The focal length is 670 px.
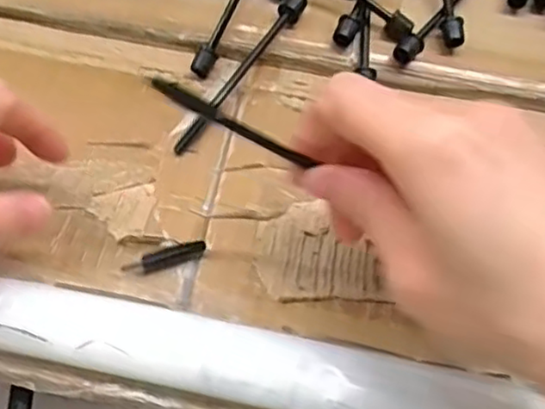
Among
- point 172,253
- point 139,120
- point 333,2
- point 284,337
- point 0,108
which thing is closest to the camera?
point 0,108

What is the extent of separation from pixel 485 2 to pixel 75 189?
22.2 centimetres

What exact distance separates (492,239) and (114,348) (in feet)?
0.40

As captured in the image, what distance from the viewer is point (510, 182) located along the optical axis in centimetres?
17.5

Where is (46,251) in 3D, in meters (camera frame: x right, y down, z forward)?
(-0.086, 0.018, 0.249)

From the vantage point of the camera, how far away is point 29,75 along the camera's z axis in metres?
0.30

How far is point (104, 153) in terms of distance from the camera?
279 millimetres

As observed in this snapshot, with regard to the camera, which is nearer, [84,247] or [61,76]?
[84,247]

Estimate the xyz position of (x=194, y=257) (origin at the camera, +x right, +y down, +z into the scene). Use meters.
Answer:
(-0.031, 0.021, 0.259)

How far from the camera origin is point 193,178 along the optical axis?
0.921 ft

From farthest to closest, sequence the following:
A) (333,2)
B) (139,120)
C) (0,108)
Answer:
(333,2) > (139,120) > (0,108)

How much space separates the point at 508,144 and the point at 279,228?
111 mm

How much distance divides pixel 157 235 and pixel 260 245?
0.134 feet

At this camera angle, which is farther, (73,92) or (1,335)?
(73,92)

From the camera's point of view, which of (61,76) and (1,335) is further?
(61,76)

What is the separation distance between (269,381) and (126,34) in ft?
0.60

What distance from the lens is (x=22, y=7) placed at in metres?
0.32

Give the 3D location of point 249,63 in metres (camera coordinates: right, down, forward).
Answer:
(-0.011, -0.065, 0.308)

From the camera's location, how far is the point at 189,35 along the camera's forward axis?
31.7 centimetres

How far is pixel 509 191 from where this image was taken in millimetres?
174

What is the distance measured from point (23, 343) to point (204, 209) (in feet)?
0.29

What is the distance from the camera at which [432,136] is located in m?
0.18

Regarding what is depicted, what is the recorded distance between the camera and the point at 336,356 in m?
0.23
